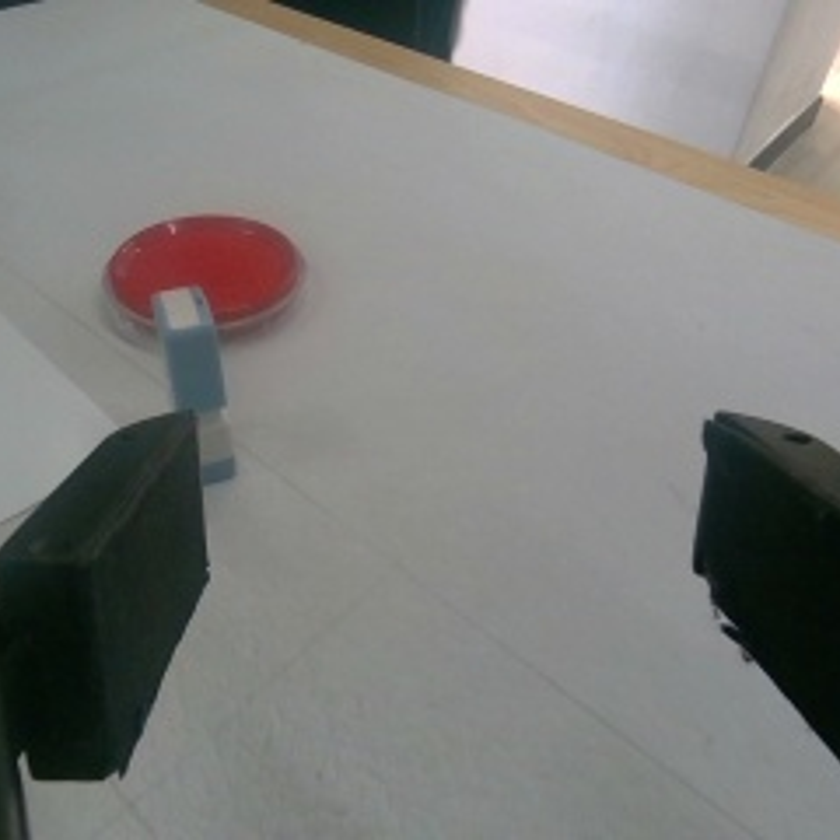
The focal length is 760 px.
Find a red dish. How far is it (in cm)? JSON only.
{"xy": [229, 253], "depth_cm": 31.5}
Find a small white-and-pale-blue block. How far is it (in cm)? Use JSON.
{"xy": [180, 306], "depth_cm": 20.8}
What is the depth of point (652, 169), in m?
0.461
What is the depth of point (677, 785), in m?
0.180
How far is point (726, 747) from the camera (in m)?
0.187
